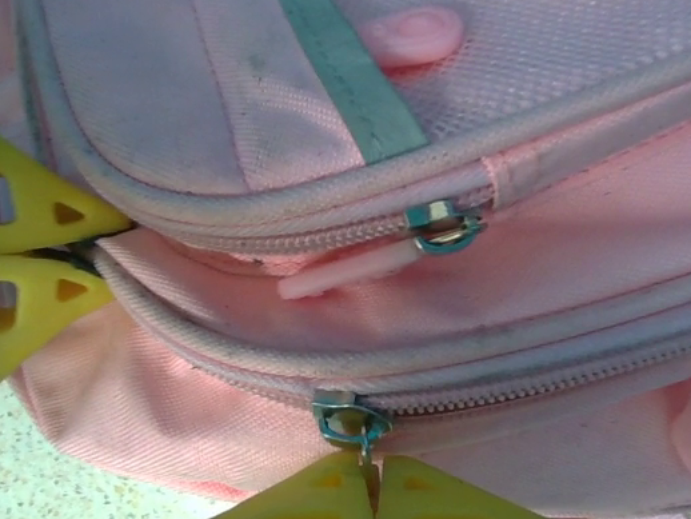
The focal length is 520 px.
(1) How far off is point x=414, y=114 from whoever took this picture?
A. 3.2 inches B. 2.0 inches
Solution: A.
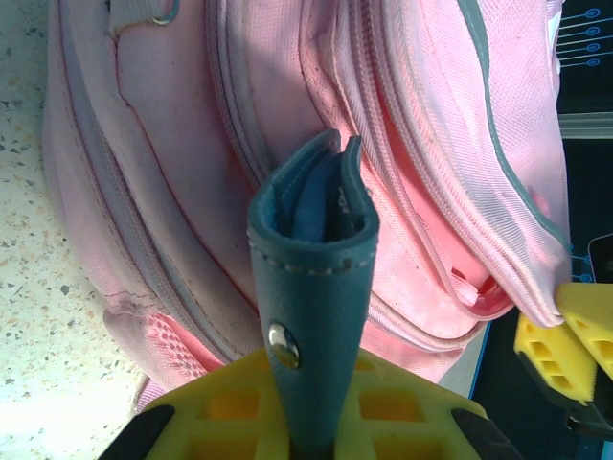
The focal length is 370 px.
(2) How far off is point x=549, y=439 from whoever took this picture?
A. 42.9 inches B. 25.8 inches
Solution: B.
